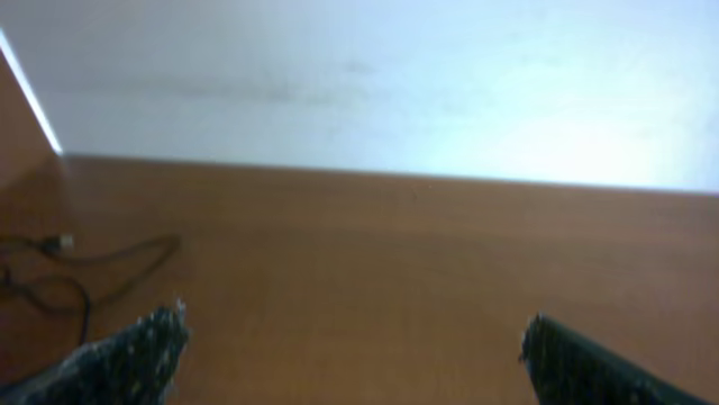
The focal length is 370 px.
In camera coordinates, pixel (316, 132) has a depth of 0.591 metres.
The image puts pixel (643, 378) at a depth of 0.064 metres.
Pixel (316, 132) and pixel (75, 304) are 0.381 metres apart.
Of pixel (82, 91) and pixel (75, 304), the camera is farther from pixel (82, 91).
The distance from the camera to pixel (276, 172) is 0.608 metres.
Measured in 3D, the distance from pixel (263, 111) to pixel (643, 378) is 0.577 metres.
